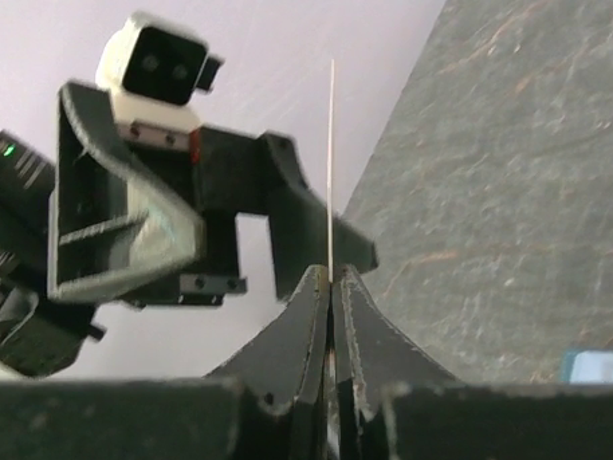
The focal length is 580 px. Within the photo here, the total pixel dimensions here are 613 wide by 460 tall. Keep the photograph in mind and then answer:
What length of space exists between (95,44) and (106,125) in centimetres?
52.8

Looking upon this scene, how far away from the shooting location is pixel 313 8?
2.620 ft

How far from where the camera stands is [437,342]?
1.537 ft

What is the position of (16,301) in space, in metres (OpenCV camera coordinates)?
(-0.182, 0.044, 0.375)

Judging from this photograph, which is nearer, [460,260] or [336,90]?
[460,260]

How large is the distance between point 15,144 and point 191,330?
1.725ft

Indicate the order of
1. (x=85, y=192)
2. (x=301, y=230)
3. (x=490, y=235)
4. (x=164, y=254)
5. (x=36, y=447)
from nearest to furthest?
(x=36, y=447), (x=164, y=254), (x=85, y=192), (x=301, y=230), (x=490, y=235)

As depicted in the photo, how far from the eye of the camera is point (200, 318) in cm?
82.6

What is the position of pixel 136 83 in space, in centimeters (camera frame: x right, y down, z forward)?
(-9.3, -8.0, 31.9)

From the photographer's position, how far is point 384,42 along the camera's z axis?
0.834 metres

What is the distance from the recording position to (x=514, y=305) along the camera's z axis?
0.405 metres

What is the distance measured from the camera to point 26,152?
0.335 m

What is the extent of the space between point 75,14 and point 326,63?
0.329m

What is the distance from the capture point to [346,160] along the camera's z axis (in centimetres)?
84.6

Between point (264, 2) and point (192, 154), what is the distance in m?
0.532

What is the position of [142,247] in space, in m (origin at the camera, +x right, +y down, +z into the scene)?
(-0.063, 0.007, 0.228)

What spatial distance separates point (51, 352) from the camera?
384mm

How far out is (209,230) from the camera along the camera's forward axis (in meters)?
0.319

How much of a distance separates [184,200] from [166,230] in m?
0.100

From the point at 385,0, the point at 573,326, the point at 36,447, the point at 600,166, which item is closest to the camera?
the point at 36,447

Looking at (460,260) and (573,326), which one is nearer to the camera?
(573,326)

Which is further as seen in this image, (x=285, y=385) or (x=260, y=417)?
(x=285, y=385)

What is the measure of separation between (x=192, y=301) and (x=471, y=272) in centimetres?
25.9
